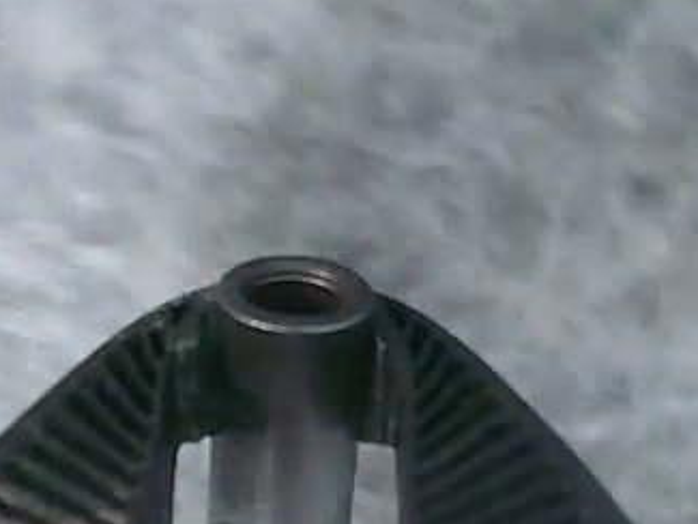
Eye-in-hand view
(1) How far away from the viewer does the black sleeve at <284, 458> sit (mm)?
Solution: 116 mm
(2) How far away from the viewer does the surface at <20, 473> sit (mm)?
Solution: 95 mm
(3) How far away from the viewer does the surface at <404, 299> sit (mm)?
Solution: 131 mm
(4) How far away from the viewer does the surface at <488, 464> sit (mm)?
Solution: 99 mm
